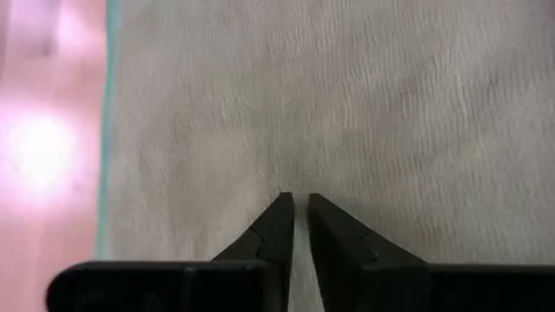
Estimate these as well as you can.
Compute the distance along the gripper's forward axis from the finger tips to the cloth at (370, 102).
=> 1.8 centimeters
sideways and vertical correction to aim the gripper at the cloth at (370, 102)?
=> Right: 2.7 centimeters, up: 3.8 centimeters
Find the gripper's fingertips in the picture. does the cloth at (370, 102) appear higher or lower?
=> Higher
